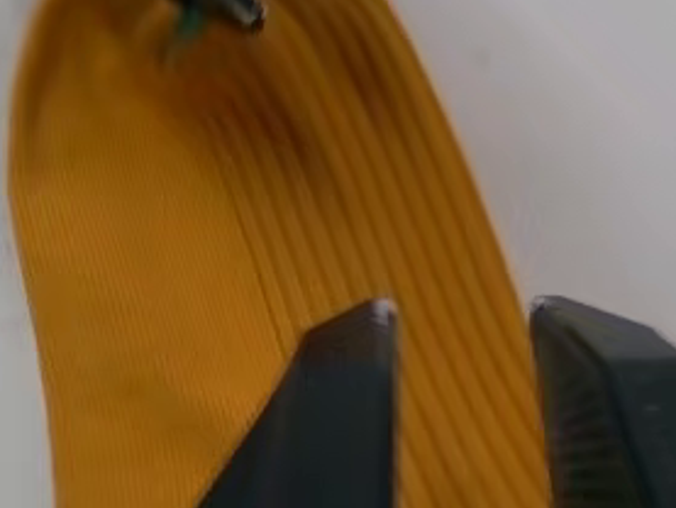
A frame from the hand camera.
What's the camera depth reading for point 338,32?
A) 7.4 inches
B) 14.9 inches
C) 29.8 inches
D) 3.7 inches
A
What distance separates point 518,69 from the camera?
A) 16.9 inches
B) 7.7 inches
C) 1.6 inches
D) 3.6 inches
B
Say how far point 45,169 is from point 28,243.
0.7 inches
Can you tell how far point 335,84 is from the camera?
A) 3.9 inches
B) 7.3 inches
B
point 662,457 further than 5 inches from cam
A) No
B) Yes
A
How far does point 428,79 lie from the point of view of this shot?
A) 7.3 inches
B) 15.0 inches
A
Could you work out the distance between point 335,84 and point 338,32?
0.5 inches
